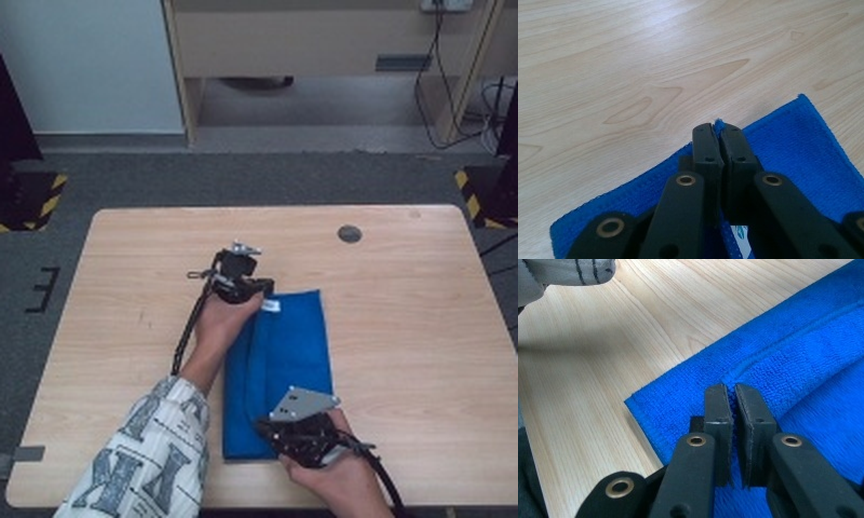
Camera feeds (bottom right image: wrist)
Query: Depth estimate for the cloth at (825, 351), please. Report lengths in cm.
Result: The camera is 13.5 cm from the cloth at (825, 351).
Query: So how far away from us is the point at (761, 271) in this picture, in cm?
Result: Somewhere near 22.6 cm.
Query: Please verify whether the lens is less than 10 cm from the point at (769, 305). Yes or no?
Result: No.
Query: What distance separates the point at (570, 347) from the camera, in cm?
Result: It's about 20.1 cm away.
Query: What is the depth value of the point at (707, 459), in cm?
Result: I'd say 6.2 cm.
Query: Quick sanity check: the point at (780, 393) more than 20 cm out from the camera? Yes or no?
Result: No.
